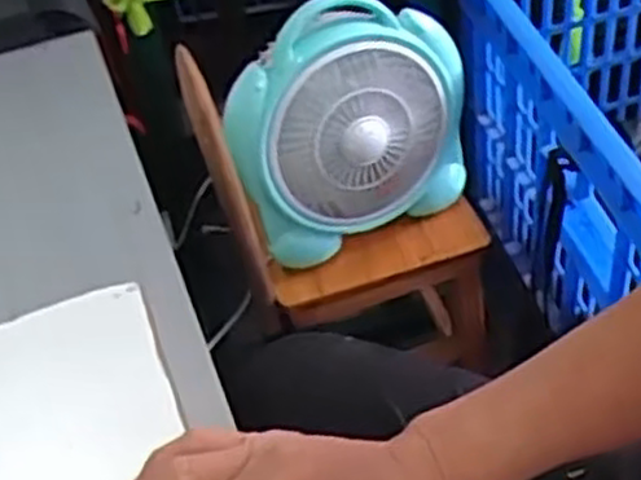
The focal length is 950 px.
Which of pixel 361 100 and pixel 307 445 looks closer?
pixel 307 445

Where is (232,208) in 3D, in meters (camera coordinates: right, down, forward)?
(-0.078, -0.028, 0.859)

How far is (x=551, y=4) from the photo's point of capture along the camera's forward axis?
3.599ft

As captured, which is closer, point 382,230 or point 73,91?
point 73,91

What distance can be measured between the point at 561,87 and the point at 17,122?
506mm

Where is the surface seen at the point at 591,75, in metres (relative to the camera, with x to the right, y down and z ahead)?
(0.342, -0.208, 1.184)

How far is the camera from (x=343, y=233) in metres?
0.944

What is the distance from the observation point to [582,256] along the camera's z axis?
952 millimetres

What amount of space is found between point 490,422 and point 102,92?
1.375ft

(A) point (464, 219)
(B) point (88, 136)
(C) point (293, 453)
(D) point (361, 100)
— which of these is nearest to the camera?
(C) point (293, 453)

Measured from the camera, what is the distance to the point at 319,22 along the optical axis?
2.793 ft

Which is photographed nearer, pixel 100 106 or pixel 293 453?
pixel 293 453

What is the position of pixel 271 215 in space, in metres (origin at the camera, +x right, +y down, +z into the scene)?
(-0.045, -0.023, 0.897)

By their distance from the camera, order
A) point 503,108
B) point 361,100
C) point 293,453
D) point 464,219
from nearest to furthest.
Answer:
point 293,453, point 361,100, point 464,219, point 503,108

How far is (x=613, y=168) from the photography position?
0.843 m

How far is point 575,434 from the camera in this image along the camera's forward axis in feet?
1.405

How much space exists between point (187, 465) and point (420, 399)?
20.6cm

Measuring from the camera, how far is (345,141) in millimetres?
881

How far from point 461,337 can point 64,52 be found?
561 millimetres

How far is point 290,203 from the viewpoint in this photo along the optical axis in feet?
2.940

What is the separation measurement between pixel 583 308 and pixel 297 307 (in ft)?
1.014

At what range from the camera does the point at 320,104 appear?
33.72 inches

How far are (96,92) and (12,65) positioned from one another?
0.059 m
